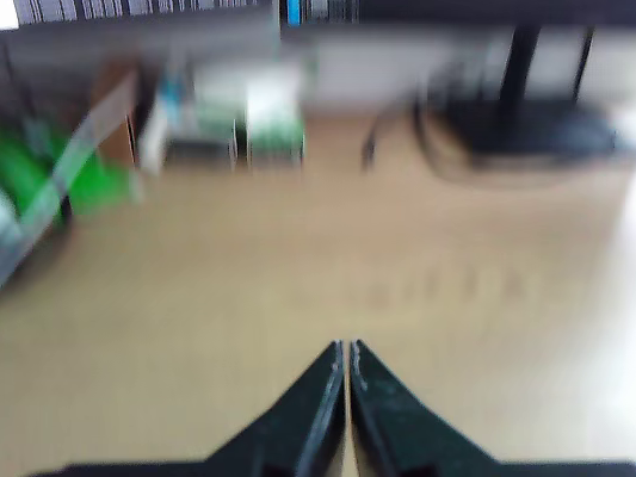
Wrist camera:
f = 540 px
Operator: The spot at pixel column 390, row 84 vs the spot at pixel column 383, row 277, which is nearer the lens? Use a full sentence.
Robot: For the spot at pixel column 390, row 84 versus the spot at pixel column 383, row 277, closer to the camera is the spot at pixel column 383, row 277.
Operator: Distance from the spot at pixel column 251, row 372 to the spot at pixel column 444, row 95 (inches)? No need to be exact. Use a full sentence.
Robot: The straight-line distance between the spot at pixel column 444, row 95 and the spot at pixel column 251, row 372 is 16 in.
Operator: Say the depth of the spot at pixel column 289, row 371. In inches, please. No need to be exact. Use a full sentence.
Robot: The spot at pixel column 289, row 371 has a depth from the camera of 11 in.
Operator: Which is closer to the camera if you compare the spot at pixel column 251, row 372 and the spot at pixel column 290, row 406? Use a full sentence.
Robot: Comparing the spot at pixel column 251, row 372 with the spot at pixel column 290, row 406, the nearer to the camera is the spot at pixel column 290, row 406.
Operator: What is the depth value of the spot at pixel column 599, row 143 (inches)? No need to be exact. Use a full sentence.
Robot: As far as I can tell, the spot at pixel column 599, row 143 is 19 in from the camera.
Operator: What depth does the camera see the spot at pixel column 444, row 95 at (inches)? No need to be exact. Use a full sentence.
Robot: The picture puts the spot at pixel column 444, row 95 at a depth of 23 in.
